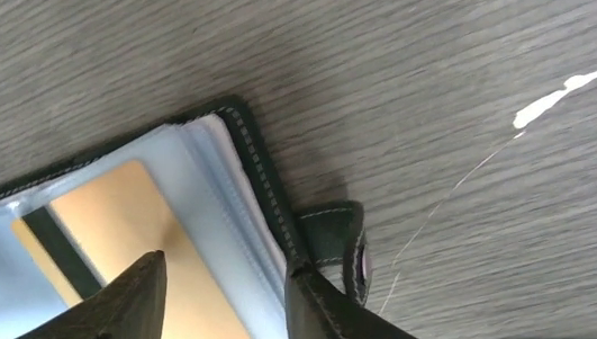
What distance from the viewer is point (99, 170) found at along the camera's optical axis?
143 millimetres

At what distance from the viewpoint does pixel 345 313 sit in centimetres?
9.7

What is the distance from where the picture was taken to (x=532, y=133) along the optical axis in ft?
0.471

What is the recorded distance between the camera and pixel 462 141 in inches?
5.71

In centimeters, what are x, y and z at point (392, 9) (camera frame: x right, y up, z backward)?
(2.4, 4.1, -13.4)

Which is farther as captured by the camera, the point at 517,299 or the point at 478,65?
the point at 517,299

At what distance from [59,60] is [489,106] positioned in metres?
0.125

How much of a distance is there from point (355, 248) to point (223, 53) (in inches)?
2.77

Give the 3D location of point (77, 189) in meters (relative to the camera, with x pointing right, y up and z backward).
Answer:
(-0.069, -0.006, -0.144)

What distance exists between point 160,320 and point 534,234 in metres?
0.115

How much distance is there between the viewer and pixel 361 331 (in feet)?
0.289

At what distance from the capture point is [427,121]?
0.143 metres

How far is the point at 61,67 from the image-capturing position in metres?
0.142

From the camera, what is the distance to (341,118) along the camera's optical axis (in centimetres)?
14.4

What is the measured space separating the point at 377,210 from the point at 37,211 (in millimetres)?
108

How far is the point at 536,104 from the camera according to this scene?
14.1cm

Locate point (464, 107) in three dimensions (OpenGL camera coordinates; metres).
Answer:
(0.045, 0.017, -0.142)

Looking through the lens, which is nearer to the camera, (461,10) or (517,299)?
(461,10)

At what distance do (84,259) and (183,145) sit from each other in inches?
2.09
